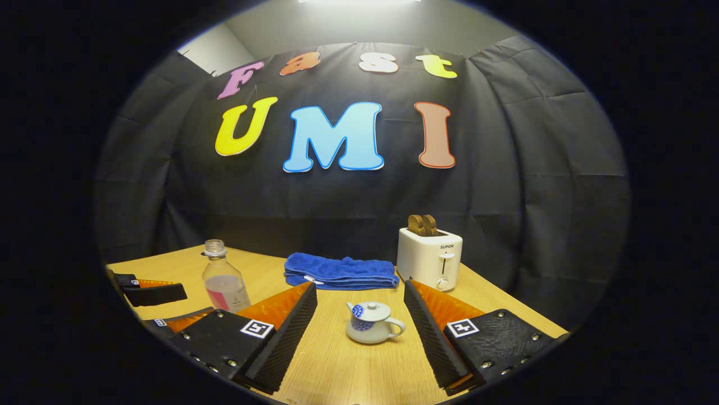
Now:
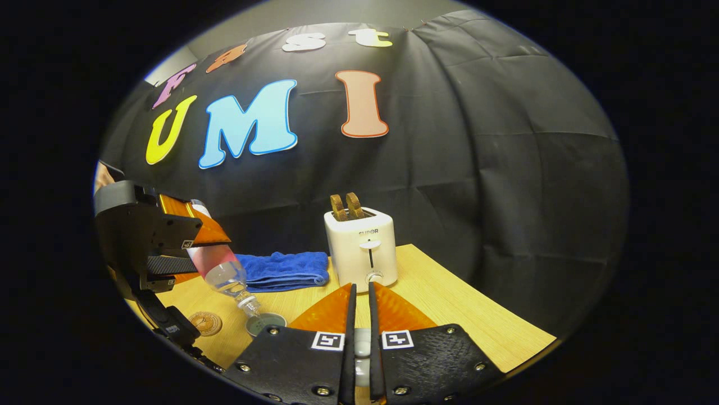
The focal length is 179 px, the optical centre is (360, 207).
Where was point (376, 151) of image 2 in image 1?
[444, 180]
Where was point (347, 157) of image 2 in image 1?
[420, 182]
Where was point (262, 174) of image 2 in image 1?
[346, 187]
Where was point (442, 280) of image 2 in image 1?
[488, 290]
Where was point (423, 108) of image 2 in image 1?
[484, 144]
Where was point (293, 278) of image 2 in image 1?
[370, 279]
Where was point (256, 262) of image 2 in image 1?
[330, 263]
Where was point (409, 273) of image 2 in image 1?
[462, 282]
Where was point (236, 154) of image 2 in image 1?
[324, 165]
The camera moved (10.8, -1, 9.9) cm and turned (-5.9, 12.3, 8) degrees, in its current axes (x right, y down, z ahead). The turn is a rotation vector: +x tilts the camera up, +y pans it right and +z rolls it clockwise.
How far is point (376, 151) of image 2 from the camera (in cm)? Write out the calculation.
Same point in image 1: (444, 180)
Lens distortion: too large to triangulate
Estimated depth: about 54.2 cm
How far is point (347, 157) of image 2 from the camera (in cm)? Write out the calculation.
Same point in image 1: (420, 182)
Lens distortion: too large to triangulate
Estimated depth: about 52.3 cm
